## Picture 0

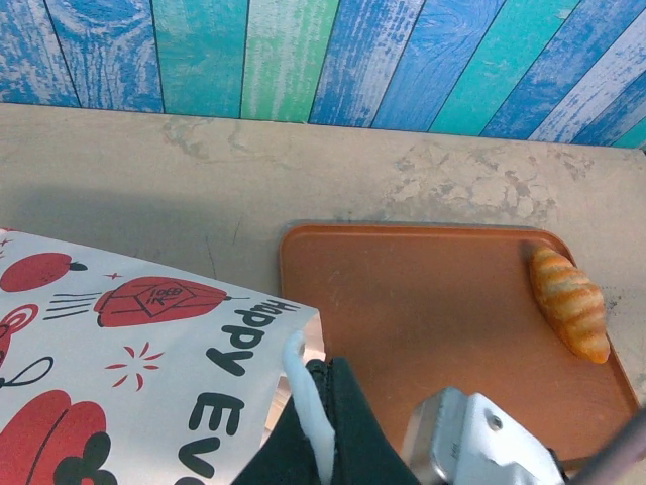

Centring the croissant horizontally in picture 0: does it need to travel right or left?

left

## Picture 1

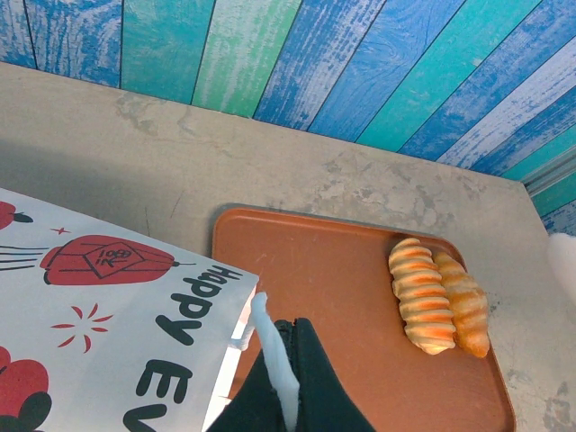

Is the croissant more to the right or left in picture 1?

right

